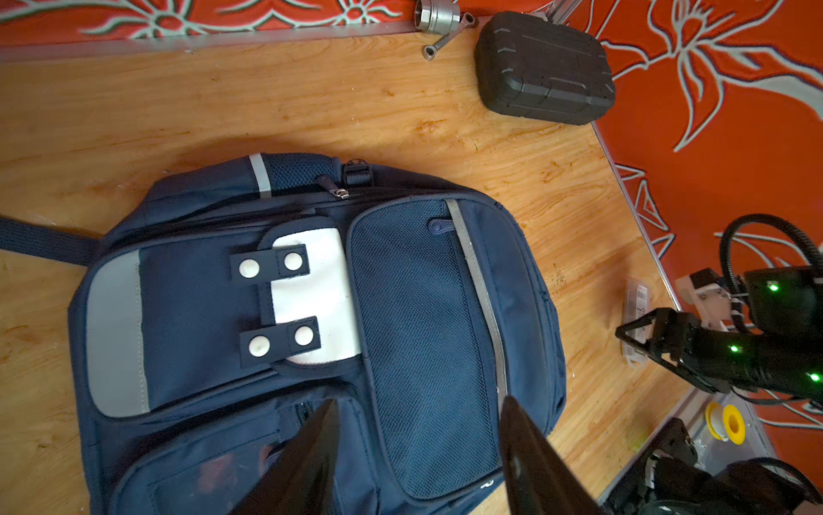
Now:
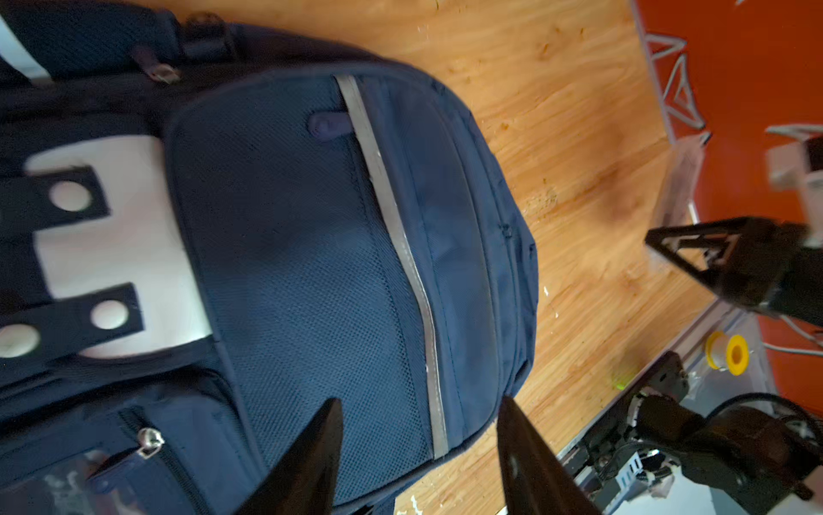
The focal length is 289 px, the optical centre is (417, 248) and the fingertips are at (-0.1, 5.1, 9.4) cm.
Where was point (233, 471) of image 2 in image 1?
[360, 464]
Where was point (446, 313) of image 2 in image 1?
[511, 348]
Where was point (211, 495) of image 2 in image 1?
[342, 484]
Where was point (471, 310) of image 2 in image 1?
[527, 347]
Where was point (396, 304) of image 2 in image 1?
[477, 340]
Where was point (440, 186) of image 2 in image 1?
[507, 265]
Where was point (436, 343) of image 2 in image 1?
[505, 369]
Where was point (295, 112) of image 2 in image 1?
[420, 218]
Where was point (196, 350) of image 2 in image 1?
[349, 364]
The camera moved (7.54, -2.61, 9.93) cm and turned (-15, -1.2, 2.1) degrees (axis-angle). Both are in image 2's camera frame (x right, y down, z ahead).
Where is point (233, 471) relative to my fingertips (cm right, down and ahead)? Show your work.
Same point in image 1: (360, 464)
Lens distortion: small
With the camera's turn undone = (360, 464) rotated by (15, 1.2, -2.1) degrees = (379, 364)
Shift in x = 379 - 233 = 146 px
Pixels from centre = 379 - 417 = -38 px
Depth = (focal length * move right - pixels from centre * move ahead) / shift = (289 * 7.54 - (-38) * 9.93) / 146 = (2179.06 - (-377.34)) / 146 = 2556.4 / 146 = 17.5 cm
Right of the camera ~ -11.2 cm
Down from the camera ~ 12.7 cm
From the fingertips = (right, down, depth) - fingertips = (-11.2, 12.7, 17.5) - (-0.1, 5.1, 9.4) = (-11.1, 7.6, 8.1) cm
Between the fingers? no
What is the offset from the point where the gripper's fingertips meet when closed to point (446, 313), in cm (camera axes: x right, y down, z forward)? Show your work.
Same point in image 1: (511, 348)
Lens distortion: small
With the camera's turn undone = (511, 348) rotated by (15, 1.2, -2.1) degrees = (515, 266)
Shift in x = 515 - 446 = 69 px
Pixels from centre = 515 - 417 = 98 px
Depth = (focal length * move right - pixels from centre * move ahead) / shift = (289 * 7.54 - 98 * 9.93) / 69 = (2179.06 - 973.14) / 69 = 1205.92 / 69 = 17.5 cm
Right of the camera ~ 1.7 cm
Down from the camera ~ 3.7 cm
From the fingertips = (right, down, depth) - fingertips = (1.7, 3.7, 17.5) - (-0.1, 5.1, 9.4) = (1.8, -1.4, 8.1) cm
Between the fingers? no
